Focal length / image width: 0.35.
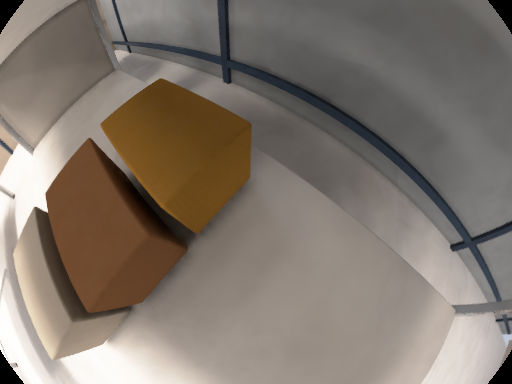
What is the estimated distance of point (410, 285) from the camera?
397 millimetres

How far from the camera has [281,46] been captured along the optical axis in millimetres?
1204

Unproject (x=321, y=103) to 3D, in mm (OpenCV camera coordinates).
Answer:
(576, -778, 1393)

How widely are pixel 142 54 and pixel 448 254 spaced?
20.235 feet

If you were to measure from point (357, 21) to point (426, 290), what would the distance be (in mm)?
1509

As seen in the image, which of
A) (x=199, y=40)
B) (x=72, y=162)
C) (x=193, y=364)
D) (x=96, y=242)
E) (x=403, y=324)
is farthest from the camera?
(x=199, y=40)

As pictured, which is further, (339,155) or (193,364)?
(339,155)

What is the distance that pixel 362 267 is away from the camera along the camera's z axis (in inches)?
16.96

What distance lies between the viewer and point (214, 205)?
0.412 meters

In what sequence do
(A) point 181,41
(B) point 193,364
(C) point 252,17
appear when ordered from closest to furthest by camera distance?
(B) point 193,364 → (C) point 252,17 → (A) point 181,41

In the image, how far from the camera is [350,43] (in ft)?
2.764

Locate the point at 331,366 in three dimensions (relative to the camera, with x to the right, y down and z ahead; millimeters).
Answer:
(212, 489, 307)

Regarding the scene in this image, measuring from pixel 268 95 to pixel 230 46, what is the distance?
713 millimetres

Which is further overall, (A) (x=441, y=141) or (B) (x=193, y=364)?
(A) (x=441, y=141)

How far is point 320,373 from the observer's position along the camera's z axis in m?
0.298

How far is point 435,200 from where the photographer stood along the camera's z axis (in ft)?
3.641

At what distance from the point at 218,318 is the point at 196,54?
8.619ft

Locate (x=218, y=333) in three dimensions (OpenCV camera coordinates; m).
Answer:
(-0.094, 0.355, 0.352)

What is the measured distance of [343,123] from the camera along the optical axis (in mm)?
1393

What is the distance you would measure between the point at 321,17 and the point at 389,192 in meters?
1.626

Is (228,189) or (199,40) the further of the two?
(199,40)

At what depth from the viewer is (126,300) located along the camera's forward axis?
268 mm
